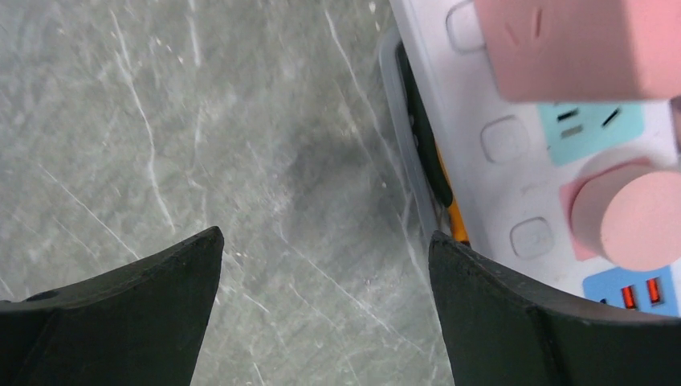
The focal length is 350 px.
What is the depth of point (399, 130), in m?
0.188
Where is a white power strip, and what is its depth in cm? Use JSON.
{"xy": [519, 150], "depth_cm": 12.8}
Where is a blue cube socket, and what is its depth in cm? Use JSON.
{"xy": [587, 128], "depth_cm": 12.5}
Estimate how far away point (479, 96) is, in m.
0.124
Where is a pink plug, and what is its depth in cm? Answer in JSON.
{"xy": [625, 216], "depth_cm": 11.7}
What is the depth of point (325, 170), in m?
0.203
